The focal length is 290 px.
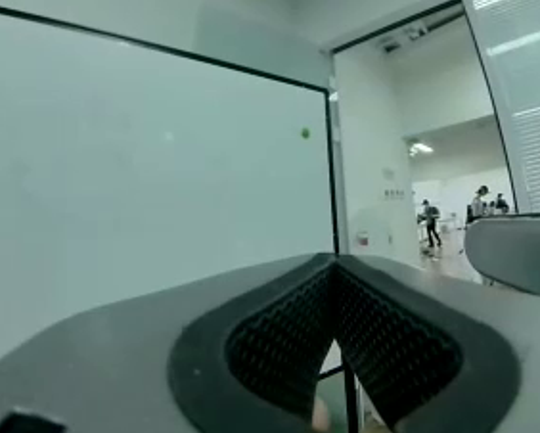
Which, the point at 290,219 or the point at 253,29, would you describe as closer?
the point at 290,219

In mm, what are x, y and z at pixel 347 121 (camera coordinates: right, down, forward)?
(616, -745, 2175)

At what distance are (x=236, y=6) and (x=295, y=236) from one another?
143.2 cm

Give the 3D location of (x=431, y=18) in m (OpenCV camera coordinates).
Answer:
(1.923, -2.299, 2.527)

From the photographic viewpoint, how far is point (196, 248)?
0.70 metres

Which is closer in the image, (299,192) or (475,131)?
(299,192)

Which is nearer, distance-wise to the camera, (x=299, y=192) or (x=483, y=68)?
(x=299, y=192)

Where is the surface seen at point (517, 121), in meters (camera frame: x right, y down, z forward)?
(1.099, -0.349, 0.949)

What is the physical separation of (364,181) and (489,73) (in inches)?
53.53

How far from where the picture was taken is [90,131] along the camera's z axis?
0.59 meters

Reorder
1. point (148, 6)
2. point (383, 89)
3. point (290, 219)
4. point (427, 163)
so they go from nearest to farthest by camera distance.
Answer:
1. point (290, 219)
2. point (148, 6)
3. point (383, 89)
4. point (427, 163)

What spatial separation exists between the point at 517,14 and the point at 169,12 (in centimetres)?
175.5

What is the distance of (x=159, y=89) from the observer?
65.2cm

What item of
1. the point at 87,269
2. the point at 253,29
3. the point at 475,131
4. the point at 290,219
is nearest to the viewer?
the point at 87,269

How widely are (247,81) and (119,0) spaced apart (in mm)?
845

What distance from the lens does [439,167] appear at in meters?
3.46

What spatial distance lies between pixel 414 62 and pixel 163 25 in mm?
3216

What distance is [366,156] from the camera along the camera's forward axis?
2.33 metres

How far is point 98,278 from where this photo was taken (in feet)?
1.99

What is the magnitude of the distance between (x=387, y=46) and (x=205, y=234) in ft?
12.28

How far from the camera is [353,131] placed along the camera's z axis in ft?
7.31

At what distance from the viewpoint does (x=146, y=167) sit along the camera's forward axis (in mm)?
650

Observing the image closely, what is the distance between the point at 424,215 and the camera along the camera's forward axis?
3.20 m
